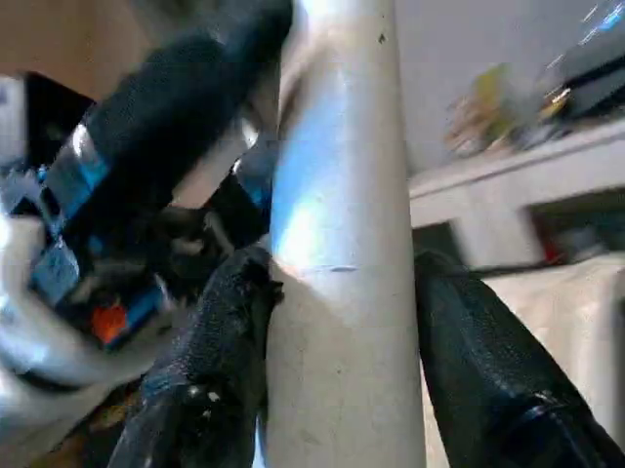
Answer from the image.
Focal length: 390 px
quick q: the leg at pixel (337,293) under 18 cm from the cam? Answer yes or no. -> Yes.
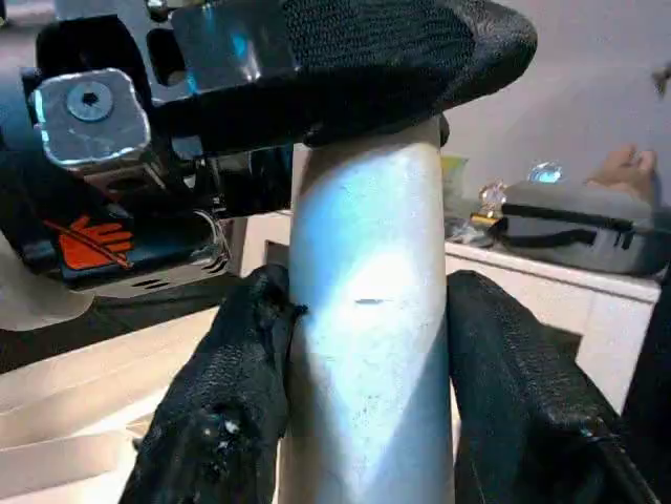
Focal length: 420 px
quick q: the tube at pixel (366,347) under 3.6 cm from the cam? Answer yes or no. -> No.
